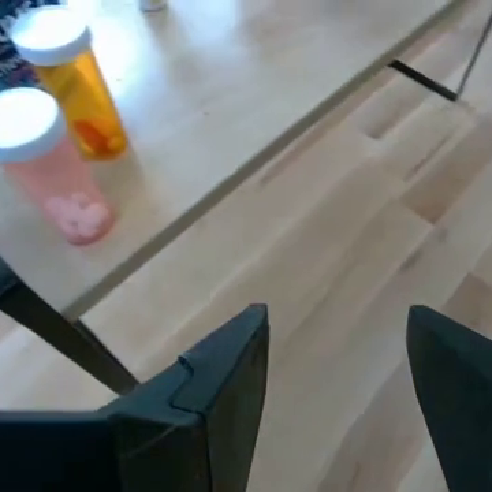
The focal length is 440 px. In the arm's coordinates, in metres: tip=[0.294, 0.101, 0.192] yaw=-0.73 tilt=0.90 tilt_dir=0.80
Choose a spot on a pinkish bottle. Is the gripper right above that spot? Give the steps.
Pinkish bottle: pixel (45, 164)
Where the gripper would land: (310, 446)
Error right in the image ≈ -0.096 m
Error up in the image ≈ 0.059 m
Image right, in the arm's axes = (cos(yaw), sin(yaw)) = (cos(-0.73), sin(-0.73)) = (0.745, -0.667)
Image up, in the arm's axes = (-sin(yaw), cos(yaw)) = (0.667, 0.745)
Move = error right × image right + error up × image up = -0.096 × (0.745, -0.667) + 0.059 × (0.667, 0.745) = (-0.032, 0.108) m
New position = tip + move = (0.294, 0.101) + (-0.032, 0.108) = (0.262, 0.209) m
Length of the move = √((-0.032)² + 0.108²) = 0.113 m
Lined up (within 0.02 m)? 0.113 ≥ 0.02, so no
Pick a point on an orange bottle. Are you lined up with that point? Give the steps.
Orange bottle: pixel (78, 82)
Where the gripper would land: (310, 446)
Error right in the image ≈ -0.098 m
Error up in the image ≈ 0.104 m
Image right, in the arm's axes = (cos(yaw), sin(yaw)) = (cos(-0.73), sin(-0.73)) = (0.745, -0.667)
Image up, in the arm's axes = (-sin(yaw), cos(yaw)) = (0.667, 0.745)
Move = error right × image right + error up × image up = -0.098 × (0.745, -0.667) + 0.104 × (0.667, 0.745) = (-0.004, 0.143) m
New position = tip + move = (0.294, 0.101) + (-0.004, 0.143) = (0.290, 0.244) m
Length of the move = √((-0.004)² + 0.143²) = 0.143 m
Lined up (within 0.02 m)? 0.143 ≥ 0.02, so no
